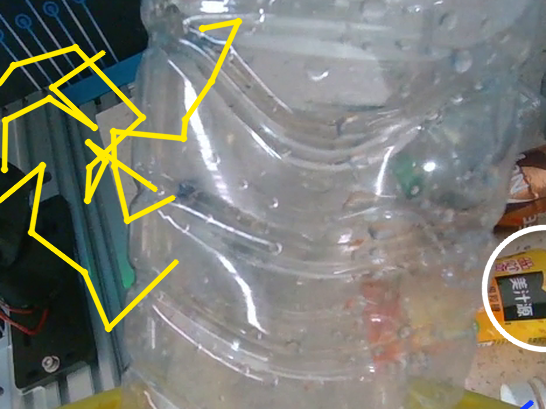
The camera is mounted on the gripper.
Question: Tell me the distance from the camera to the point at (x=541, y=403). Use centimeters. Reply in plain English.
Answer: The camera sees the point at (x=541, y=403) at a depth of 24.8 cm.

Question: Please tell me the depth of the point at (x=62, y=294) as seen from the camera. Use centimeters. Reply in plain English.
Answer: The point at (x=62, y=294) appears at a camera distance of 40.6 cm.

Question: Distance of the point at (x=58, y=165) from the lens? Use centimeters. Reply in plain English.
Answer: The estimated depth of the point at (x=58, y=165) from the camera is 53.1 cm.

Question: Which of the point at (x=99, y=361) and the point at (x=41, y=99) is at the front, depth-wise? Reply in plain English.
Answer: Looking at the point at (x=99, y=361) and the point at (x=41, y=99), what sits nearer the lens is the point at (x=99, y=361).

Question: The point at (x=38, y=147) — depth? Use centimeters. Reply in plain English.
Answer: The camera's distance to the point at (x=38, y=147) comes out to 55.6 cm.

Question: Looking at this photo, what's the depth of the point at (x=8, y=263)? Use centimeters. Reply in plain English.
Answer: The camera's distance to the point at (x=8, y=263) comes out to 34.2 cm.

